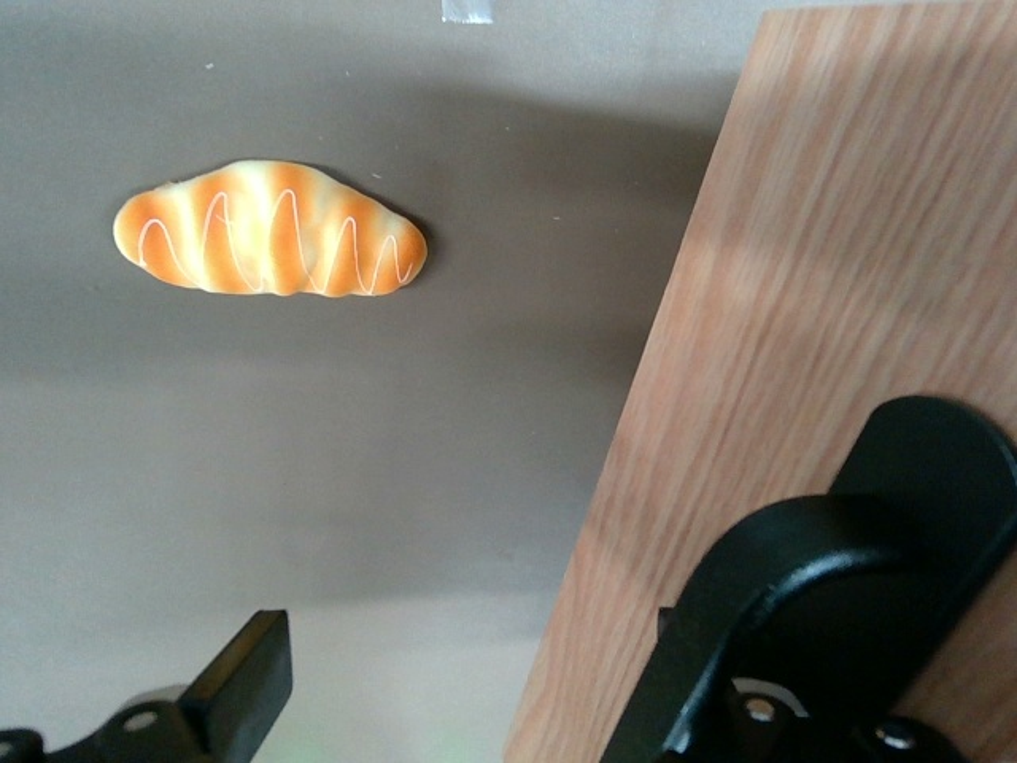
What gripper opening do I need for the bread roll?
roughly 5.9 centimetres

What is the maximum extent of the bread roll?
roughly 13.3 centimetres

